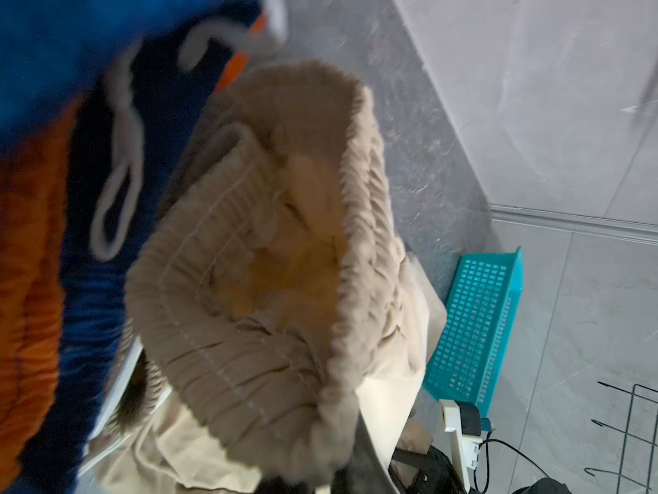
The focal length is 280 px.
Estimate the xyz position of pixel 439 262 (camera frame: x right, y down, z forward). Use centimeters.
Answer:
(21.0, 2.6, 52.8)

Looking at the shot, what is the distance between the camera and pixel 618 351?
2.092 feet

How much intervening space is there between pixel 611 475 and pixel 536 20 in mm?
840

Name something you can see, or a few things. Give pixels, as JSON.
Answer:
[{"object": "waistband", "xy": [255, 264]}]

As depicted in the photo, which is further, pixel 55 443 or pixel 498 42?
pixel 498 42

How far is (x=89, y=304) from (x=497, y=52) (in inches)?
16.65

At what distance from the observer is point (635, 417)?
0.604m

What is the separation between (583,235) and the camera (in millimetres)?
705

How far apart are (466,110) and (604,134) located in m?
0.188

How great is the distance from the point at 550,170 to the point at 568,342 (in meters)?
0.421

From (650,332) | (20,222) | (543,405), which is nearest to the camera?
(20,222)

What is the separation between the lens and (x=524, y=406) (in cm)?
72.0

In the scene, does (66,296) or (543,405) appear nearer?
(66,296)

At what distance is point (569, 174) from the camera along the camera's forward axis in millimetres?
518

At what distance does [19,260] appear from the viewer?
6.2 centimetres

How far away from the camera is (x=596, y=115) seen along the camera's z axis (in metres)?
0.363

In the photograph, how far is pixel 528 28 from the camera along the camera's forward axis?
0.279m

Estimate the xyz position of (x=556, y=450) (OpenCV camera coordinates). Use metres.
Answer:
(0.528, 0.442, 0.670)
